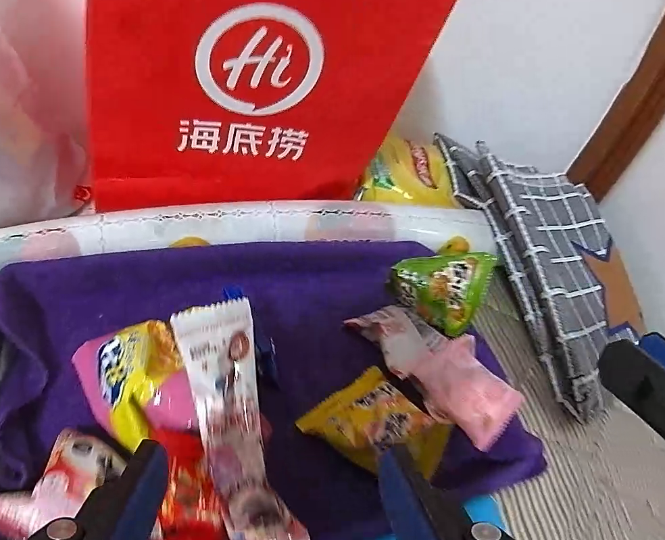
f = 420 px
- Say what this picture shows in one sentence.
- Several colourful snack packets lie on a purple cloth, with a red bag standing behind them and gripper fingers at the bottom edge.
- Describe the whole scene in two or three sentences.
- Assorted wrapped snacks in pink, yellow, red, white and green packaging are spread over a purple cloth. Behind them stands a red bag with a white round logo and Chinese characters, next to a yellow packet. A grey and white checked fabric item with a brown star is on the right, and dark gripper parts show at the bottom and right edges.
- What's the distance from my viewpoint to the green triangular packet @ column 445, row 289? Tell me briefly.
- Approximately 0.291 m.
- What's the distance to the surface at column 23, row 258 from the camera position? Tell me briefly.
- Roughly 0.218 m from the viewpoint.
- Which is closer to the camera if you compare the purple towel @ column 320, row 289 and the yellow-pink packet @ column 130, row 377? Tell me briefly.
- Looks like the yellow-pink packet.
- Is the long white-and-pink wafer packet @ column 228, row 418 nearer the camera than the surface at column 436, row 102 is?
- Yes
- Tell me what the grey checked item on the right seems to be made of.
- It seems to be made of woven fabric.
